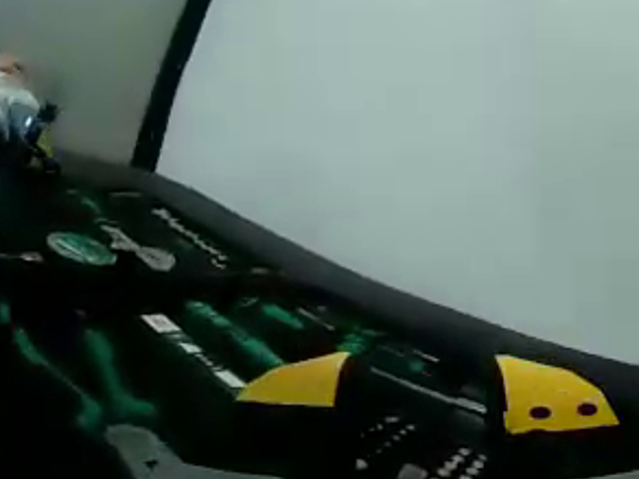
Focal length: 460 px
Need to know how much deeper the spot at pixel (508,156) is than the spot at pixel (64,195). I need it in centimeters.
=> approx. 14 cm
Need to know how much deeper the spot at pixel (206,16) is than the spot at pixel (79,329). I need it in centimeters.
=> approx. 82 cm
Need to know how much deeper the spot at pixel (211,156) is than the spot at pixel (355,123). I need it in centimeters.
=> approx. 24 cm
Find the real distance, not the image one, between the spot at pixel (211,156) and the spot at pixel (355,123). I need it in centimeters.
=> approx. 37 cm
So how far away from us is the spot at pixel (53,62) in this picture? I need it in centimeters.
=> approx. 85 cm
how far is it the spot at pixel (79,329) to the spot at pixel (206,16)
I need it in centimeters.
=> approx. 101 cm
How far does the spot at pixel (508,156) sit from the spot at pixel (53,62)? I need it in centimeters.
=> approx. 94 cm
